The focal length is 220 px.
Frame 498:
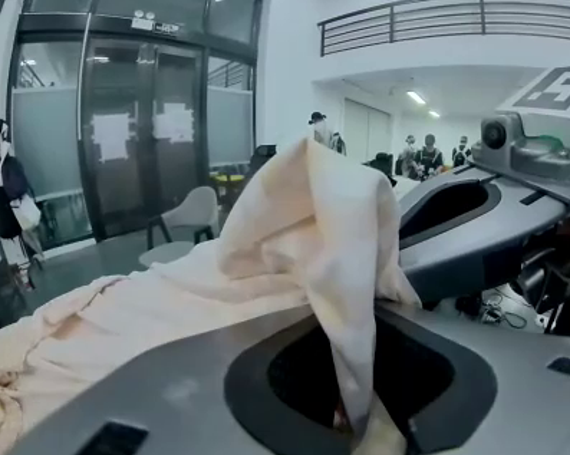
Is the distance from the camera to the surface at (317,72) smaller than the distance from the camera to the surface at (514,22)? no
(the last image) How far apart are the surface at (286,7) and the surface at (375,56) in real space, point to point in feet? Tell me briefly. I'd say 6.3 feet.
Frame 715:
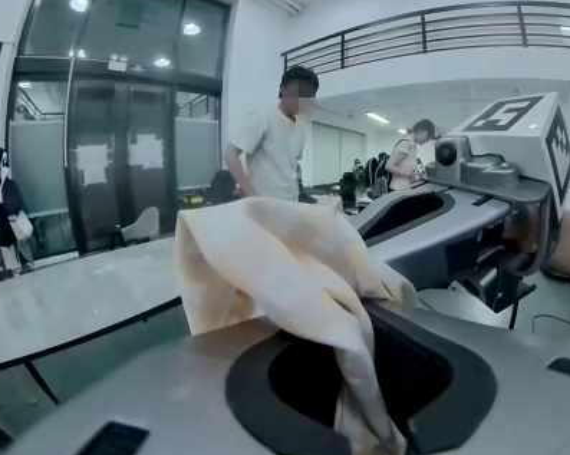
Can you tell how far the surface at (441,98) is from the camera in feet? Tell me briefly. About 9.1 feet.
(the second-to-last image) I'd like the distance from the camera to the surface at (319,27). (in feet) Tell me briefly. I'd estimate 11.0 feet.
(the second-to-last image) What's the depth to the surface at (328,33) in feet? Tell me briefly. About 10.9 feet.
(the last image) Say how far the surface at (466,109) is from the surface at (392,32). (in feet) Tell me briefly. Looks like 7.9 feet.
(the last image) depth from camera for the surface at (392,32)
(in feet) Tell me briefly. 7.8 feet from the camera.
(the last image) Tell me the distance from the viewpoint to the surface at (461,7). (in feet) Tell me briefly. The camera is 4.8 feet from the surface at (461,7).
